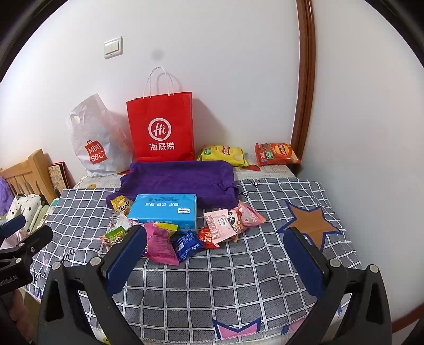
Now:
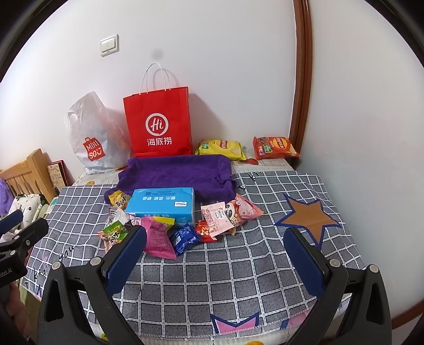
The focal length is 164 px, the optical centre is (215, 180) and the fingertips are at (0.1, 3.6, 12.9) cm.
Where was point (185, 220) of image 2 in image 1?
[188, 227]
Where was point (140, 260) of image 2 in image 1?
[142, 266]
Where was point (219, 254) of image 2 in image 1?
[222, 261]
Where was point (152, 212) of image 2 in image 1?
[155, 219]
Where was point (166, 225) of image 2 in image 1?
[169, 231]
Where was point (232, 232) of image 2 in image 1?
[235, 239]
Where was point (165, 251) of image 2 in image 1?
[168, 258]
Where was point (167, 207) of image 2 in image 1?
[170, 213]
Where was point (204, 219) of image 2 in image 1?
[207, 226]
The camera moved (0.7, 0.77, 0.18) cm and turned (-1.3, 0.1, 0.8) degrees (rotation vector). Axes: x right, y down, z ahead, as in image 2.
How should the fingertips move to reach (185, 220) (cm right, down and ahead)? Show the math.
In image 1: (188, 227)
Lens distortion: small
With the camera's turn undone = (188, 227) rotated by (1.3, -0.1, -0.8) degrees = (189, 223)
Disparity in x = 189 − 185 = 4 px, too small to triangulate
Depth by eye ≈ 33.6 cm
Right of the camera ≈ -6.4 cm
Down from the camera ≈ 8.5 cm
From the fingertips = (right, down, depth) − fingertips = (-6.4, 8.5, 33.6) − (0.1, 3.6, 12.9) = (-6.5, 4.9, 20.7) cm
Would the fingertips close on that exact spot? no
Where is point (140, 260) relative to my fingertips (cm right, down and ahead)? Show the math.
In image 1: (142, 266)
Lens distortion: too large to triangulate
Depth by eye ≈ 26.8 cm
Right of the camera ≈ -14.7 cm
Down from the camera ≈ 15.6 cm
From the fingertips = (right, down, depth) − fingertips = (-14.7, 15.6, 26.8) − (0.1, 3.6, 12.9) = (-14.8, 12.0, 13.9) cm
Would the fingertips close on that exact spot? no
